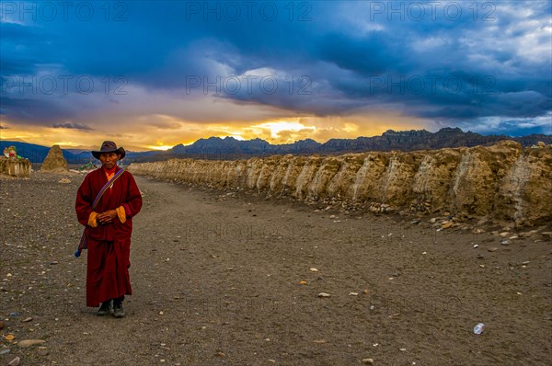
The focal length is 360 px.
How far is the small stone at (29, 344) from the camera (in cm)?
404.5
